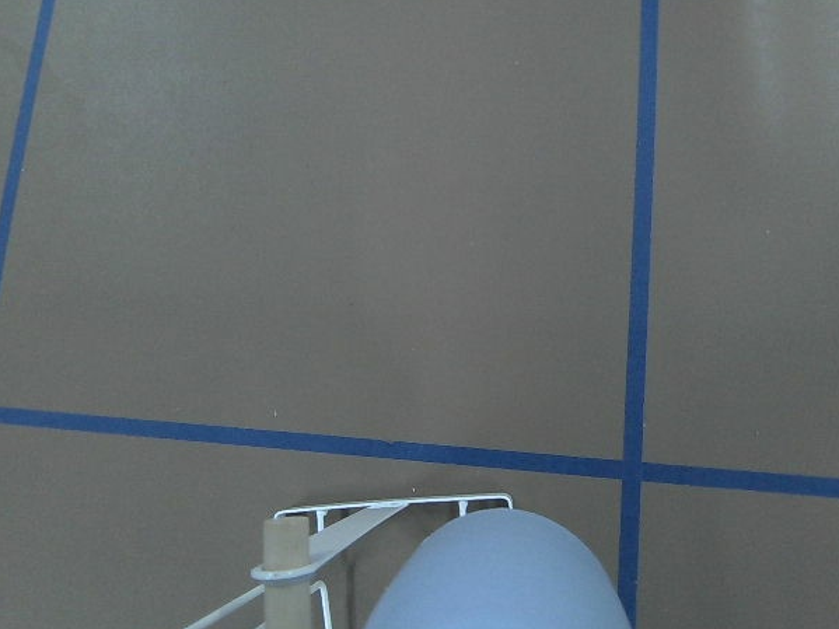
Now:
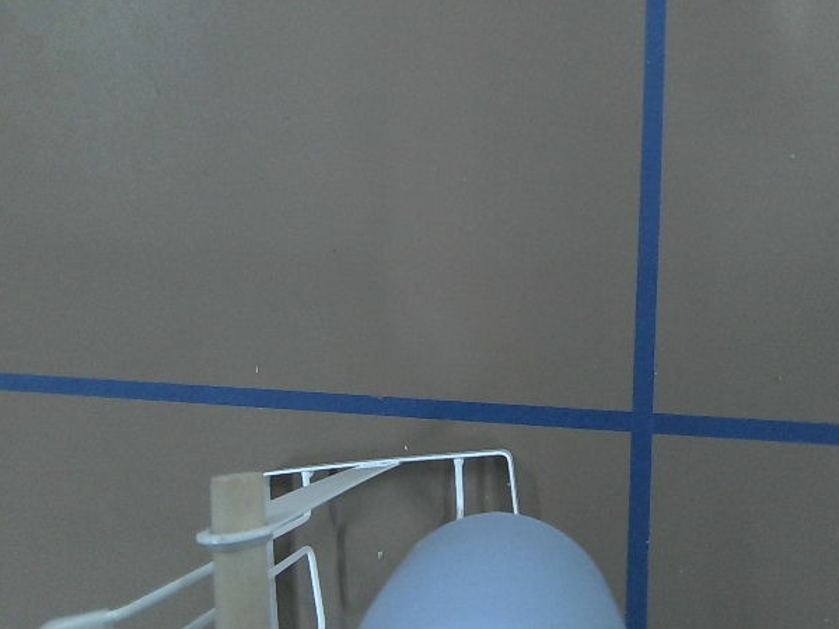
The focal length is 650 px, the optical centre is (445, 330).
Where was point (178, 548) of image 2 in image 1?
[197, 578]
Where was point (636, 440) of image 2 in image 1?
[626, 487]
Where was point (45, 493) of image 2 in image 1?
[70, 525]
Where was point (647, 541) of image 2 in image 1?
[635, 581]
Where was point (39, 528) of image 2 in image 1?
[63, 559]
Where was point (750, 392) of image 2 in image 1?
[729, 445]
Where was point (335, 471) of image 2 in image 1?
[350, 511]
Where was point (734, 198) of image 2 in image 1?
[716, 268]
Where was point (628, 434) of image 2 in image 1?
[618, 482]
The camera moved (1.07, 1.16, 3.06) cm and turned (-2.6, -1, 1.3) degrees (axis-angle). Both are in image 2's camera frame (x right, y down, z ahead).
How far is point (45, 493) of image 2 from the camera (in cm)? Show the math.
Match in image 1: (70, 525)
Lens distortion: small
With the camera's turn undone = (70, 525) rotated by (2.6, 1, -1.3) degrees = (94, 500)
Disparity in x = 94 - 45 = 49 px
Pixels from centre = 94 - 445 = -351 px
Depth = (focal length × move right - pixels from centre × move ahead) / disparity = (650 × 1.07 - (-351) × 3.06) / 49 = (695.5 - (-1074.06)) / 49 = 1769.56 / 49 = 36.1 cm
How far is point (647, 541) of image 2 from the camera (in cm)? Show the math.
Match in image 1: (635, 581)
Lens distortion: small
With the camera's turn undone = (635, 581) rotated by (2.6, 1, -1.3) degrees = (649, 544)
Disparity in y = 544 - 541 = 3 px, too small to triangulate
Depth ≈ 31.3 cm
